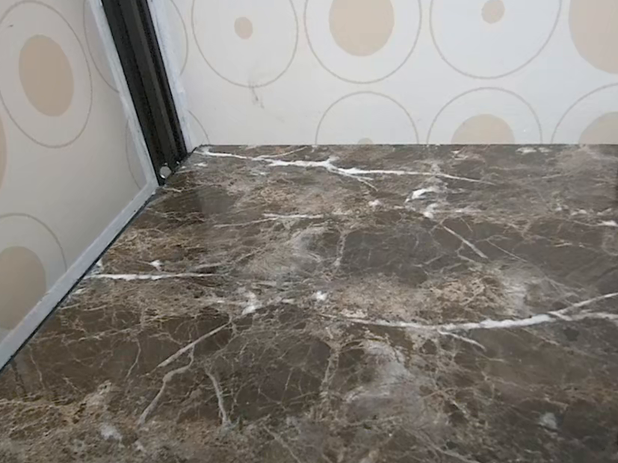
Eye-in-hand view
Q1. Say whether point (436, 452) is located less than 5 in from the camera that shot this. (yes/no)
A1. No.

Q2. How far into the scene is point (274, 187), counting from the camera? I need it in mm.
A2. About 422 mm.

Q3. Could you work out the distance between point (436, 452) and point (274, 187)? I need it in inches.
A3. About 10.0 in.

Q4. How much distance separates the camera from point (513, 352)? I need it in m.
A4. About 0.255 m.

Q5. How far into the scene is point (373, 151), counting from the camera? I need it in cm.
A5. About 45.4 cm.

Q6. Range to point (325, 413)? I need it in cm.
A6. About 24.0 cm.

